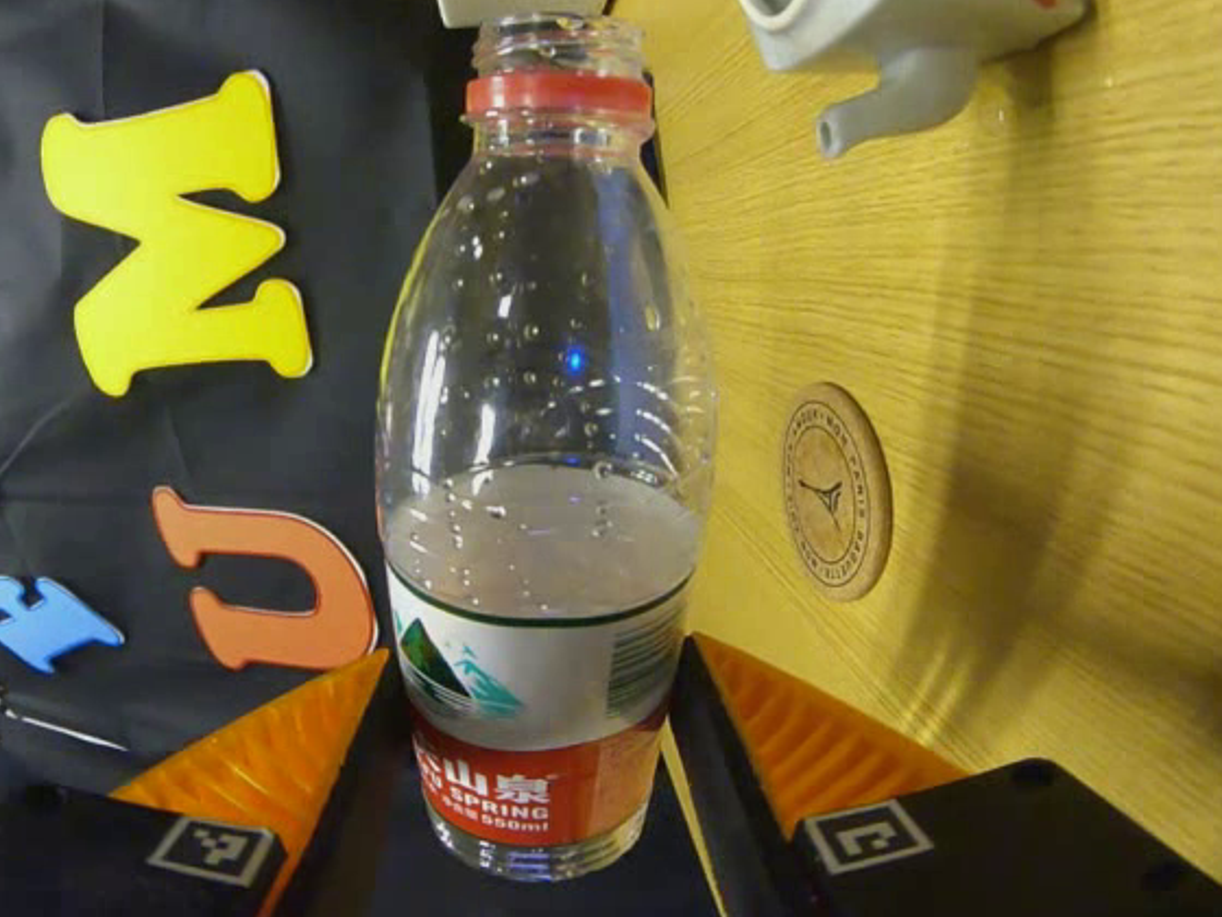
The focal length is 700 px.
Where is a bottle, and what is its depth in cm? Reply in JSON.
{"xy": [544, 396], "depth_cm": 9.7}
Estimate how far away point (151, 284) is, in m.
0.60
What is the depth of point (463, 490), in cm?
9.9
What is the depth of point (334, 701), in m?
0.11
